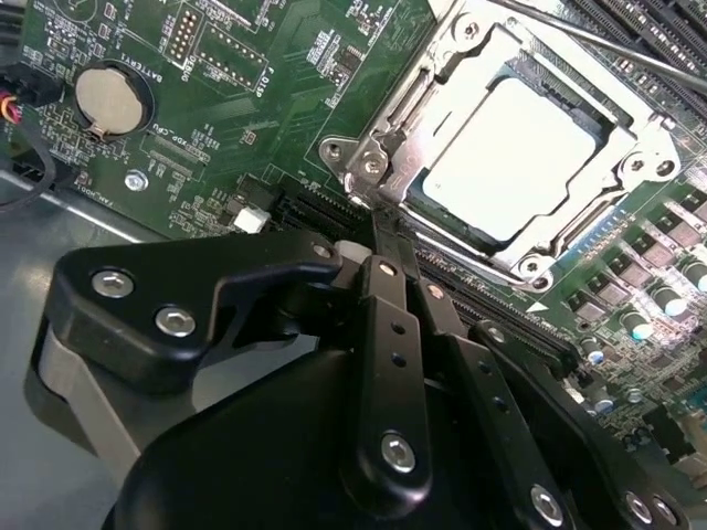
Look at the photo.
How far does the camera sit from the spot at (533, 510)?

roughly 62 mm

Are the camera and the spot at (377, 172) separated by more than 300 mm?

no

how far away is the spot at (62, 387) from the camera in this shot

roughly 74 mm

depth from camera for the spot at (390, 373)

roughly 77 mm

The spot at (602, 460) or the spot at (273, 51): which one is nearer the camera?

the spot at (602, 460)

